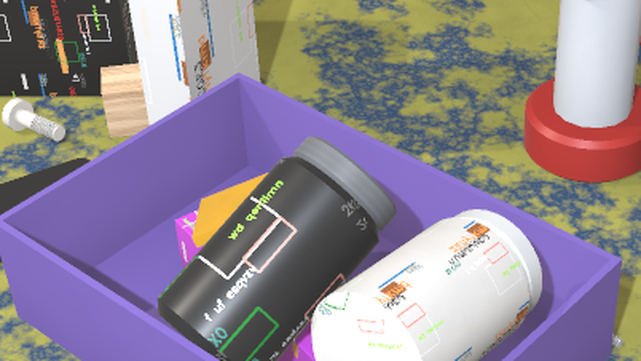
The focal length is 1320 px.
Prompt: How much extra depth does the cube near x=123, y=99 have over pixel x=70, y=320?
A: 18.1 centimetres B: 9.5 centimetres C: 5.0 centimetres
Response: A

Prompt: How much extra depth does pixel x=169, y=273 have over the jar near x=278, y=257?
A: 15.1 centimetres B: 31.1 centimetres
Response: A

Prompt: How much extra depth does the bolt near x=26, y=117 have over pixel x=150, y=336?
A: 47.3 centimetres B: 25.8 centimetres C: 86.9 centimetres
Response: B

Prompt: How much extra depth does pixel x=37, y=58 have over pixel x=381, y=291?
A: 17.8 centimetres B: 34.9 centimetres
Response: B

